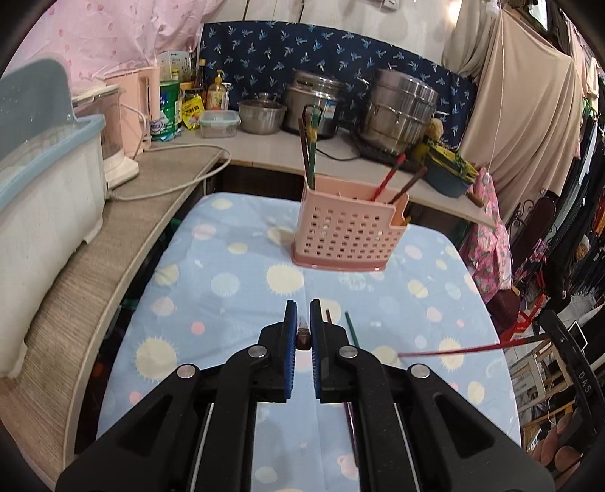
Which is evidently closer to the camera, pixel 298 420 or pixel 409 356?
pixel 298 420

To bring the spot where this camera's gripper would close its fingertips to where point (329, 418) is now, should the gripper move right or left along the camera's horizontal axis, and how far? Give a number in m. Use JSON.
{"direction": "right", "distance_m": 0.032}

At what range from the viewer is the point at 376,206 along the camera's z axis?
0.330 metres

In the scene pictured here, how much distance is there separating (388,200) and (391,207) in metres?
0.072

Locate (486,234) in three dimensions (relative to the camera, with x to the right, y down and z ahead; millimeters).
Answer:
(845, -52, 829)

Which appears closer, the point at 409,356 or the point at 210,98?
the point at 409,356

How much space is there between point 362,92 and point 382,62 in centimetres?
20.5

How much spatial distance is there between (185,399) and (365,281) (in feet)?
1.279

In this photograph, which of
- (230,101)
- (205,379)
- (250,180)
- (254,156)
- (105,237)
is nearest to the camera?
(205,379)

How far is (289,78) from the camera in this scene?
0.921 metres

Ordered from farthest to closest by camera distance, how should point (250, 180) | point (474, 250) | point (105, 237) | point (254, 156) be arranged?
point (474, 250) → point (250, 180) → point (254, 156) → point (105, 237)

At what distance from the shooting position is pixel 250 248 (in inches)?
16.33

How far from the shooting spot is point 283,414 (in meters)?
0.223

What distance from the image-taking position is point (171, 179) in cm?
42.3

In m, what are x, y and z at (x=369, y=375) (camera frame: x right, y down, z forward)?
(0.020, 0.039, 0.060)

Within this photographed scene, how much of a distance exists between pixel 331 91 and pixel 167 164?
0.651m

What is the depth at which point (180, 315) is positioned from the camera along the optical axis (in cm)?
28.9

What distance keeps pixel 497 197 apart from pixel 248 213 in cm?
148.3

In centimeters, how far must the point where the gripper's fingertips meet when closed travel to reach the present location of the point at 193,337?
22.4

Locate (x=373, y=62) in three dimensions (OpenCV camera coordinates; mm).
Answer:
(333, -875, 821)

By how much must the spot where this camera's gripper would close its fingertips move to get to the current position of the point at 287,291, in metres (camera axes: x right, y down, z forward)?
(-0.025, 0.038, 0.232)

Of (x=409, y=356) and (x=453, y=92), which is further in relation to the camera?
(x=453, y=92)

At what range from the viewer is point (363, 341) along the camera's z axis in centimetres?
31.6

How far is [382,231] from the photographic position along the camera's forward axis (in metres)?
0.368

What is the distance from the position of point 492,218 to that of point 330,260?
0.963 meters

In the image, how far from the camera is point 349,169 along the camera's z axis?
2.306 feet

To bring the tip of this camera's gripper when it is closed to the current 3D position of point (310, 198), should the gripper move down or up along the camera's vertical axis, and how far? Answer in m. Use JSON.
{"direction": "up", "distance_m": 0.101}
